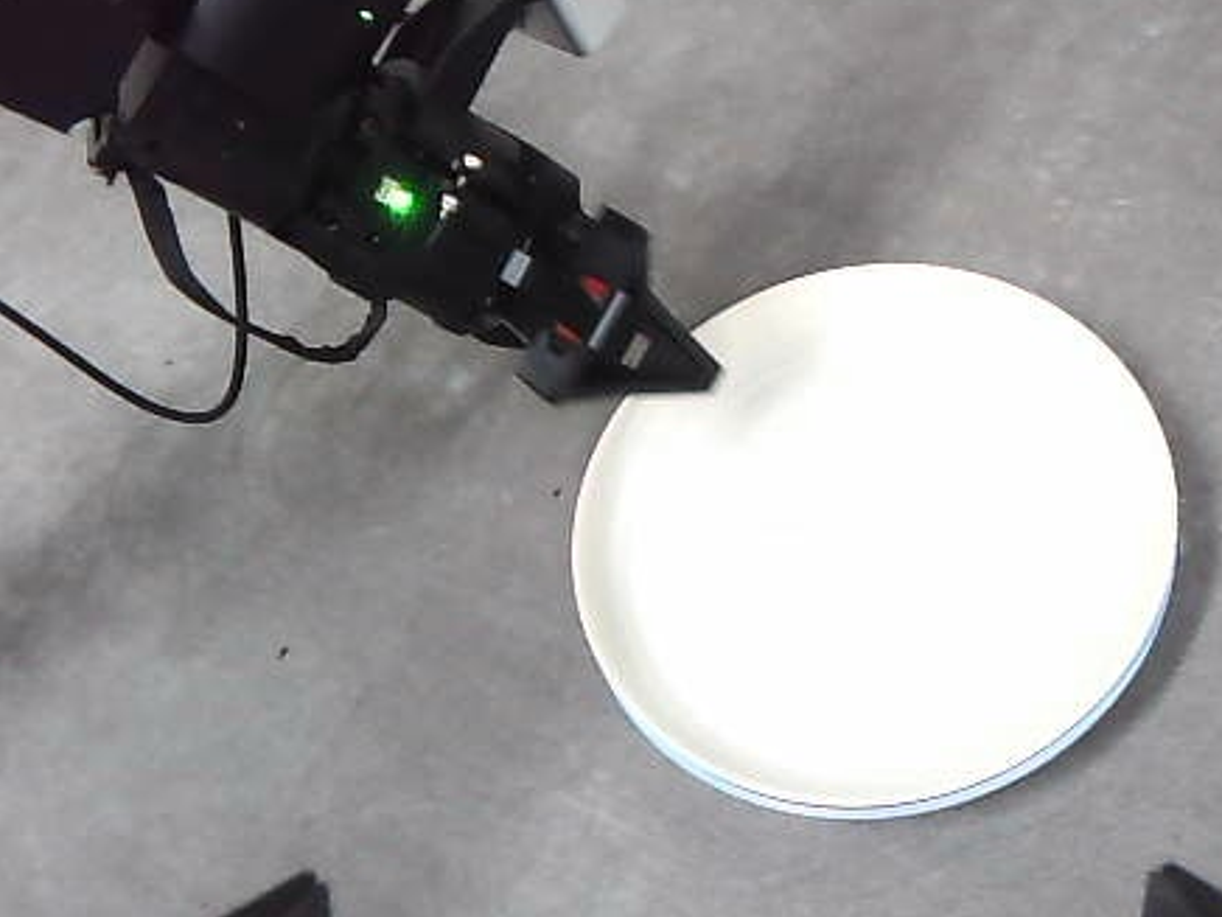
Prompt: 400 millimeters wide hole, the white plate pass or not
Response: Yep

Prompt: What distance separates the white plate from the camera? No need to be exact.
Response: Estimated at 445 millimeters.

